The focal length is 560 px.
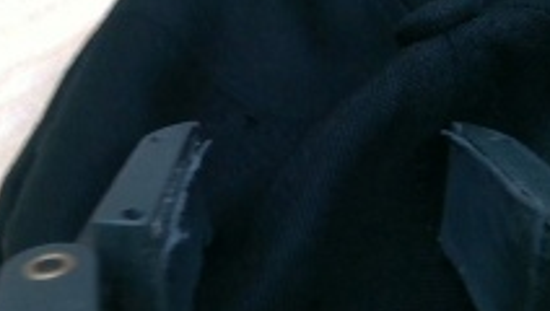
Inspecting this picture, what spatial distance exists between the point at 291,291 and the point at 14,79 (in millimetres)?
138

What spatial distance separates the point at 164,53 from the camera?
5.55 inches

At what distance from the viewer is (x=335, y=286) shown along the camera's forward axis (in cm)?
10.6

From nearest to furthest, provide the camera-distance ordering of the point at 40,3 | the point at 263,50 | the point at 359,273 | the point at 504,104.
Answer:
the point at 359,273
the point at 504,104
the point at 263,50
the point at 40,3

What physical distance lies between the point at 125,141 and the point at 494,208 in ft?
0.26

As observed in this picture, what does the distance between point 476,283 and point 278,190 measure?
0.04 m

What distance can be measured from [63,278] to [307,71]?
95 millimetres

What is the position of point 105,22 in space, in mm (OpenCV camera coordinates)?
(-46, -36, 148)

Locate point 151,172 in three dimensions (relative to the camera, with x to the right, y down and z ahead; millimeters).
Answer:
(-19, 3, 86)

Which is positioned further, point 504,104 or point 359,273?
point 504,104

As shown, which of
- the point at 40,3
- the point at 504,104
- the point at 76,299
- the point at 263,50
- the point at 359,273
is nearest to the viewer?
the point at 76,299

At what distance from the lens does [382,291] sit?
10.6 cm

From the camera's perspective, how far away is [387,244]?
11.0cm

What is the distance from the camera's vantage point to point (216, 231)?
4.62 inches

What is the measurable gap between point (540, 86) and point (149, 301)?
0.340 feet

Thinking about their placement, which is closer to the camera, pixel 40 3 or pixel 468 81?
pixel 468 81

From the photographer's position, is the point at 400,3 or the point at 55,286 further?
the point at 400,3

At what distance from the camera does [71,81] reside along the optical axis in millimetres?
141

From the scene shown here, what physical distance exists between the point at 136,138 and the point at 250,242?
0.124 feet

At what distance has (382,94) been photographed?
115mm

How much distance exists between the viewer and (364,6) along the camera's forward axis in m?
0.15

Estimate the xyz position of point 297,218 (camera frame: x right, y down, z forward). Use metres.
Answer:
(0.004, 0.012, 0.108)

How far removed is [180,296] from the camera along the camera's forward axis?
78mm
